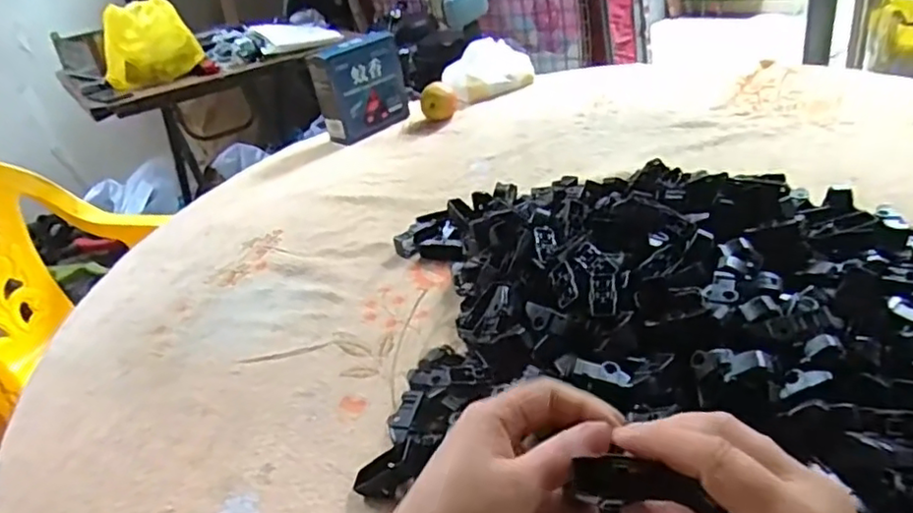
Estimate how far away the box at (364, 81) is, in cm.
101.9
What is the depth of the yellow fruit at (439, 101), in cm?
103.4
